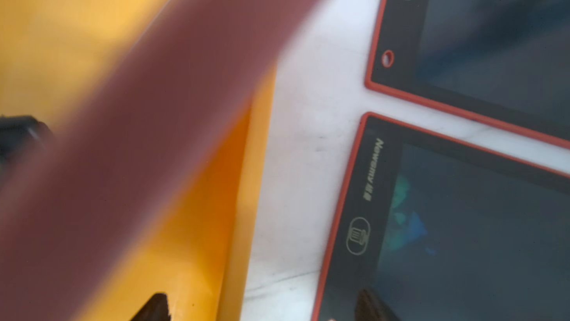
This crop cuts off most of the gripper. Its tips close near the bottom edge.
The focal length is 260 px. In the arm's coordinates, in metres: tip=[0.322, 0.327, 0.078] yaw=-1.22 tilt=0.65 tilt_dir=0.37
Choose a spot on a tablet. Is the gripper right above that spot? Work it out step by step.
Tablet: at (495, 248)
Going straight down, the gripper lands at: (259, 275)
Offset right in the image: about 0.141 m
Offset up in the image: about 0.015 m
Image right, in the arm's axes = (cos(yaw), sin(yaw)) = (cos(-1.22), sin(-1.22)) = (0.344, -0.939)
Image up, in the arm's axes = (-sin(yaw), cos(yaw)) = (0.939, 0.344)
Move = offset right * image right + offset up * image up = 0.141 * (0.344, -0.939) + 0.015 * (0.939, 0.344) = (0.063, -0.127) m
New position = tip + move = (0.322, 0.327) + (0.063, -0.127) = (0.385, 0.200) m
Length of the move = sqrt(0.063^2 + (-0.127)^2) = 0.142 m
Lined up (within 0.02 m)? 0.142 >= 0.02, so no
